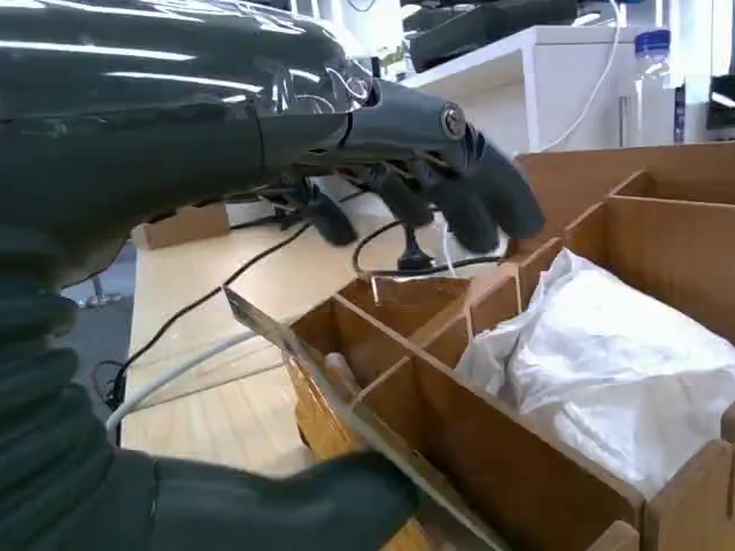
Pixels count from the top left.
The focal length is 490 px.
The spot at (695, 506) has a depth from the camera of 84 mm.
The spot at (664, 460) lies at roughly 105 mm from the camera.
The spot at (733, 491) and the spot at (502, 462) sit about 53 mm from each other.
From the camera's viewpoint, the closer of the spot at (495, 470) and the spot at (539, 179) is the spot at (495, 470).
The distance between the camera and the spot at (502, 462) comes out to 127 mm.
